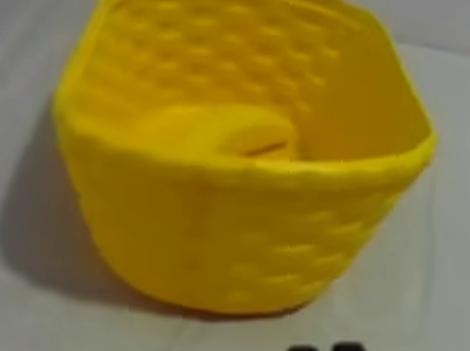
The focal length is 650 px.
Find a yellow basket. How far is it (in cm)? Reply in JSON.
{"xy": [228, 231], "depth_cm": 30.7}
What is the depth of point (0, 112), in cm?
47.3
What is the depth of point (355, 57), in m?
0.449
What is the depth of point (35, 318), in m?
0.339
